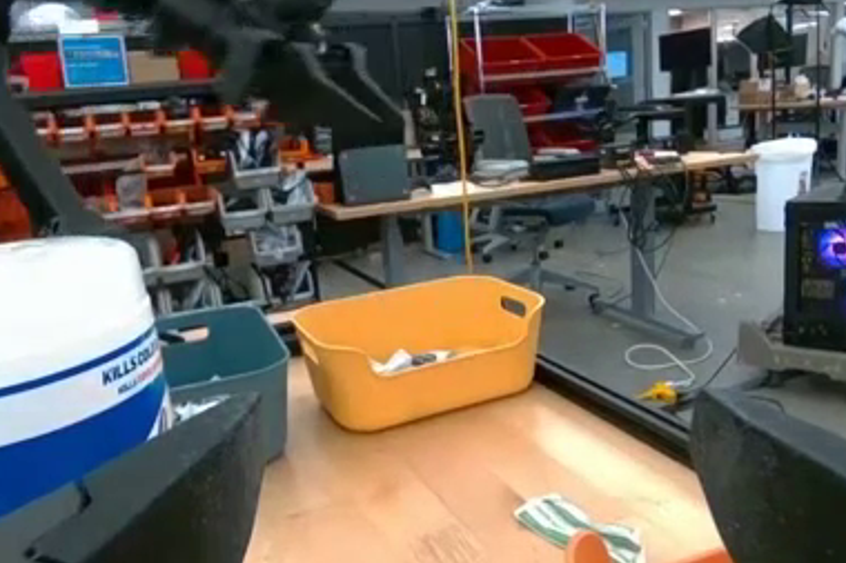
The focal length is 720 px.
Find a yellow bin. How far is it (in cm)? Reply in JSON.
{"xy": [470, 314], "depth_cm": 70.6}
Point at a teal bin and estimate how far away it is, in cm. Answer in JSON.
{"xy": [228, 359], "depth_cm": 68.0}
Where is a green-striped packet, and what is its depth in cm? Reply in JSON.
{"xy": [548, 515], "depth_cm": 44.0}
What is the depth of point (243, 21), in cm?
54.9
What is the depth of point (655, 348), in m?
2.892
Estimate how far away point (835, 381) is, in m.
2.431
